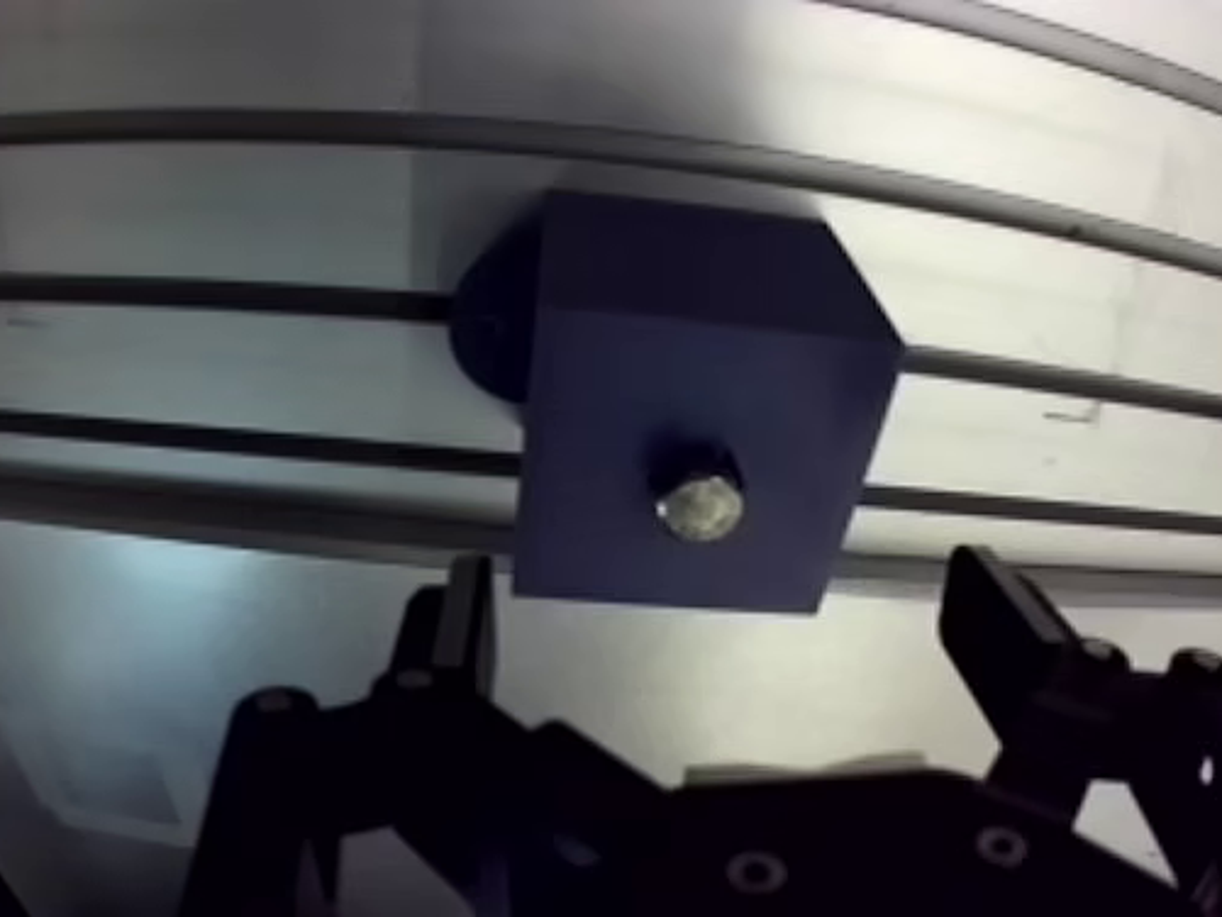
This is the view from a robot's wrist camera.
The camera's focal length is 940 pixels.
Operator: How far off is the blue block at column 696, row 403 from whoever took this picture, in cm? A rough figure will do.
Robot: 19 cm
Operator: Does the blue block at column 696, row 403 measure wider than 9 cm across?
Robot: no
